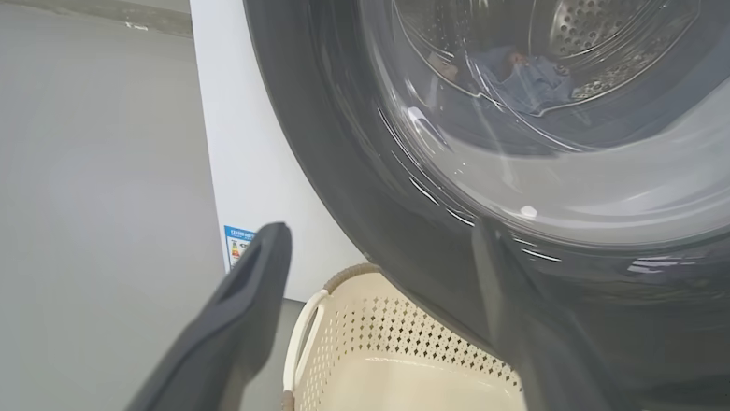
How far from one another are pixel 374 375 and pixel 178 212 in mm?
390

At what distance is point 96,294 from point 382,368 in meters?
0.38

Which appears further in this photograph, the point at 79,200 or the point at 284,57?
the point at 79,200

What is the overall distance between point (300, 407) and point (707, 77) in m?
0.45

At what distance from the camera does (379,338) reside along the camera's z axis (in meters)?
0.58

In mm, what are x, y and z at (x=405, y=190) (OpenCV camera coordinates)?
(36, -13, 399)

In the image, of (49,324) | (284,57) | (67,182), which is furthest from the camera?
(67,182)

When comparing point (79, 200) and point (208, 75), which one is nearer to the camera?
point (208, 75)

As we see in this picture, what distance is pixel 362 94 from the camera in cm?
37.3

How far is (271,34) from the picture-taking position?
343 mm

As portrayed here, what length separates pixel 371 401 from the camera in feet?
1.82

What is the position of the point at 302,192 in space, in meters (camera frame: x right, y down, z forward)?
(-0.063, -0.013, 0.482)

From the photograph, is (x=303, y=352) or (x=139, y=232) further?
(x=139, y=232)

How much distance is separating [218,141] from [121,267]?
305 mm

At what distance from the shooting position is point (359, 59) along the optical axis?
36.0 cm

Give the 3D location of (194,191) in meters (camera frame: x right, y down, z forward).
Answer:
(-0.274, -0.023, 0.765)

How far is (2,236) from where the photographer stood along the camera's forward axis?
2.191 feet

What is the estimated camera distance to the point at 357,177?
0.41 m

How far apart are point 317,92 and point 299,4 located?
72 mm

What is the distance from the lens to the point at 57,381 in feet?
1.74

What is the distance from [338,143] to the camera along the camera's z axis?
15.62 inches

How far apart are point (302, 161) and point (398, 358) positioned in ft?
0.99

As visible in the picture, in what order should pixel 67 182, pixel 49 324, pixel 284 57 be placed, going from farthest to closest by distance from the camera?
1. pixel 67 182
2. pixel 49 324
3. pixel 284 57
